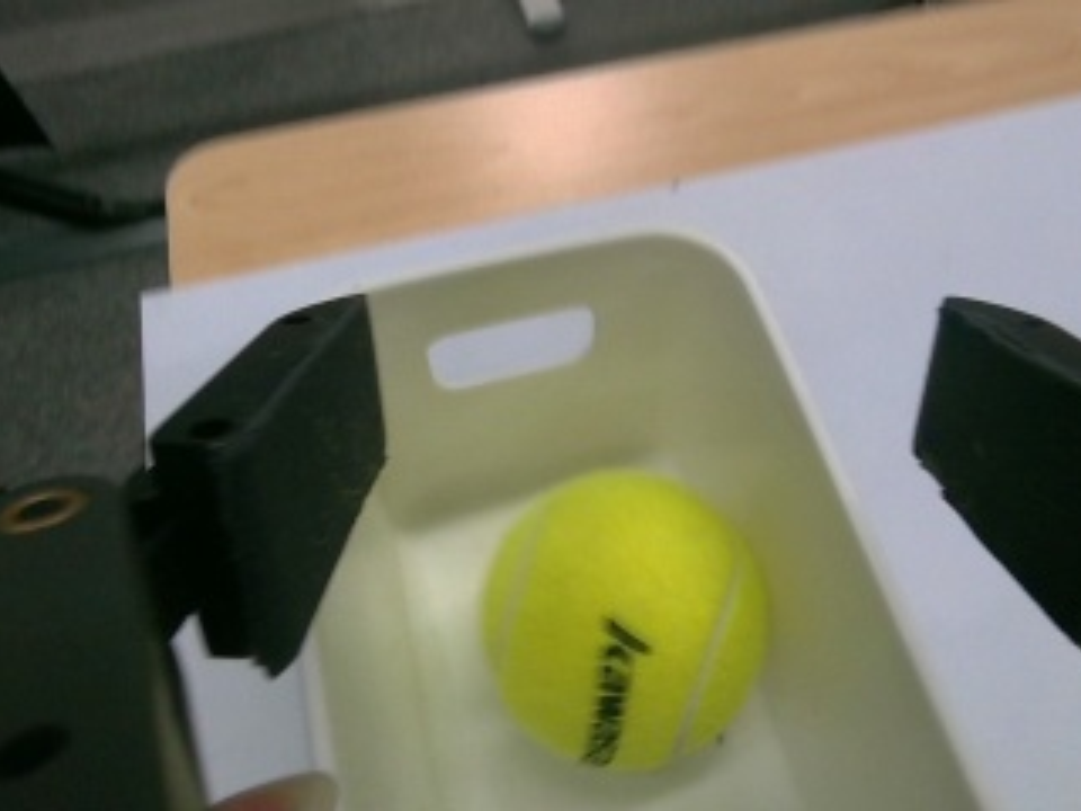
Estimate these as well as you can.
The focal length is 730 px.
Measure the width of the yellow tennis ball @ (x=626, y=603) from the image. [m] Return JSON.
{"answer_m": 0.062}
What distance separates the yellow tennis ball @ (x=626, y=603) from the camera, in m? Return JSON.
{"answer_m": 0.148}
